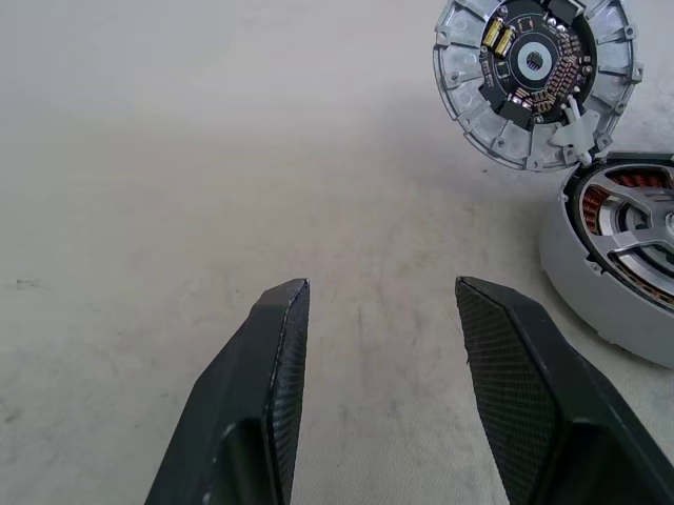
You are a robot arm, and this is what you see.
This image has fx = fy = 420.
Input: Can you tell how far the spot at pixel x=252, y=360 is from the camera?
Output: 6.8 centimetres
Input: Need depth of the spot at pixel x=606, y=407 from the camera.
Output: 6.0 centimetres
Input: Camera-to-spot at pixel x=649, y=176 range?
Output: 16.7 centimetres
Input: Estimate the camera's range to the spot at pixel x=106, y=433.
Output: 12.2 centimetres
